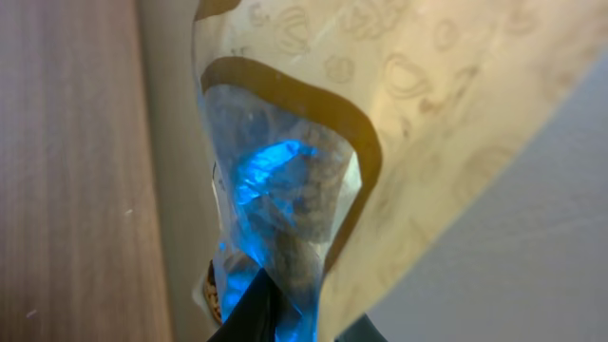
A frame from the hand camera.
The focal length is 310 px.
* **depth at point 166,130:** 30.5 cm
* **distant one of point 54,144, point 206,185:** point 206,185
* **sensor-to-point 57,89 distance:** 21.4 cm
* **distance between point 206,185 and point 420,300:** 19.7 cm
